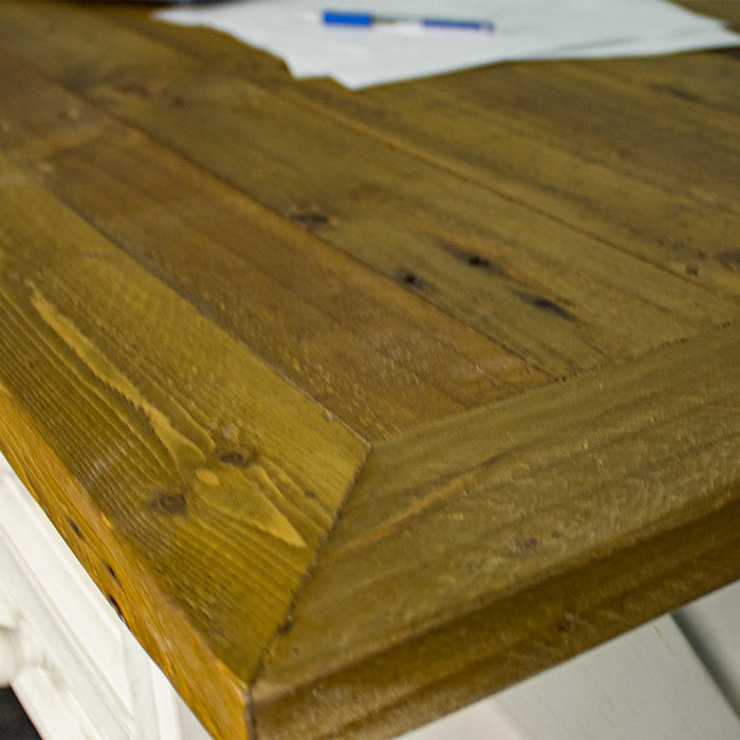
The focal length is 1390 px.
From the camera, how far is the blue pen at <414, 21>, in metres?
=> 1.139m
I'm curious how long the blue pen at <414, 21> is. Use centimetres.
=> 14.0cm
